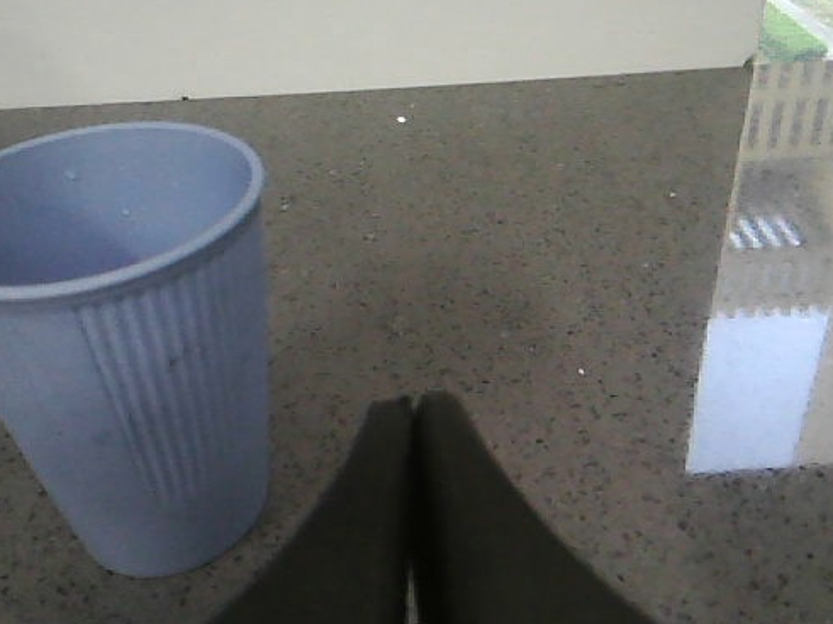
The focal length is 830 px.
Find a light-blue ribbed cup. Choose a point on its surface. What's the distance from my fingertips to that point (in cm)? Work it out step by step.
Where the fingertips would meet: at (425, 458), depth ≈ 11.7 cm
Light-blue ribbed cup: at (111, 336), depth ≈ 17.5 cm
Ahead = object depth - fingertip depth = 17.5 - 11.7 = 5.8 cm
Right of the fingertips ≈ -6.6 cm
Down from the fingertips ≈ -1.0 cm
Distance = sqrt(ahead^2 + right^2 + down^2) = sqrt(5.8^2 + (-6.6)^2 + (-1.0)^2) = 8.8 cm
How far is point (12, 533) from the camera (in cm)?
24.8
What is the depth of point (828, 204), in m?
0.385
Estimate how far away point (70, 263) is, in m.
0.236
